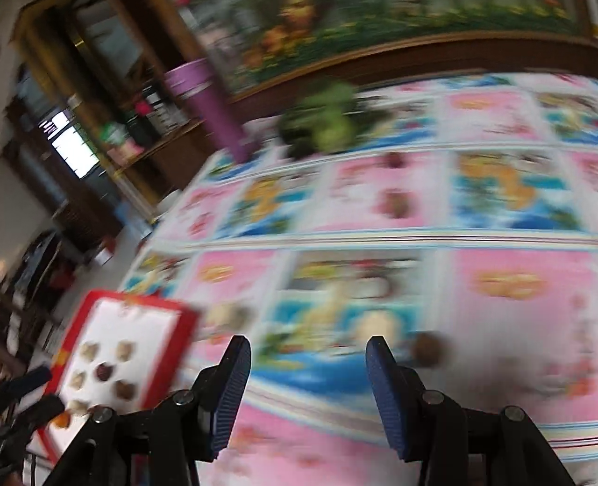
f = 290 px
Between the surface at 81,126 and the brown fruit near 428,349, how far is it?
(A) 492.6 cm
(B) 245.1 cm
B
How far into the scene is the brown fruit near 428,349, counting from the camera?
(A) 31.2 cm
(B) 15.9 cm
(C) 8.1 cm
B
camera to the cartoon tablecloth near 521,349 distance pls
(A) 8.7 cm
(B) 12.7 cm
B
Report the depth value at the surface at 301,465.
(A) 6.5 cm
(B) 14.0 cm
(C) 29.9 cm
B
